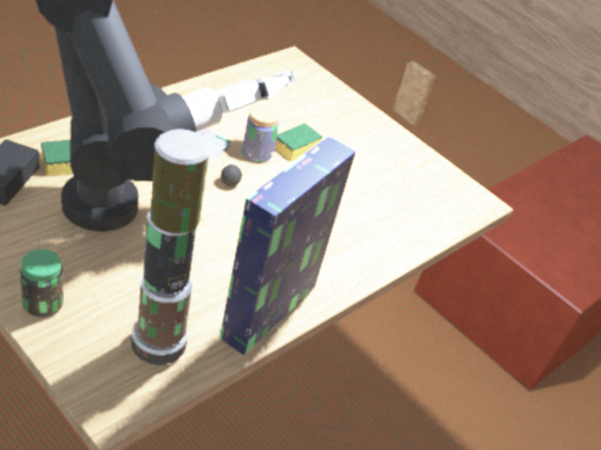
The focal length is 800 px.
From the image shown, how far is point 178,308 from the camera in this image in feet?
3.665

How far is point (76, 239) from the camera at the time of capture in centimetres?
134.8

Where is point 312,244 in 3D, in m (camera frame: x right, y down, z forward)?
(0.019, 0.030, 1.235)

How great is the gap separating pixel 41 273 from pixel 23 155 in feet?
1.132

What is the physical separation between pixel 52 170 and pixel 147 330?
0.448m

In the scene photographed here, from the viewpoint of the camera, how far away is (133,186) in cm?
142.1

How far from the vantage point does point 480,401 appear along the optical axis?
247.4 centimetres

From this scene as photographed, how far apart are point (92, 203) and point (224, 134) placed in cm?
37.5

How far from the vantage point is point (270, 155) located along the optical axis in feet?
5.219

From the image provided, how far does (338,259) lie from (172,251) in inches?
17.99

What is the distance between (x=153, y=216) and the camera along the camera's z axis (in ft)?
3.318

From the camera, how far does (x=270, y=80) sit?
124.7 cm

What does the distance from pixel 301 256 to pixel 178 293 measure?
0.211m

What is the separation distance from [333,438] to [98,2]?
1536 mm

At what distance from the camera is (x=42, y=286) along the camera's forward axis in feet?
3.811

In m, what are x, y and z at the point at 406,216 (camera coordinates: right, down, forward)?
(0.205, -0.017, 1.561)

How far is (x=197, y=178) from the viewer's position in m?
0.964

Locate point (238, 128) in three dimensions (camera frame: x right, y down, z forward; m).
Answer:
(-0.130, -0.201, 1.667)
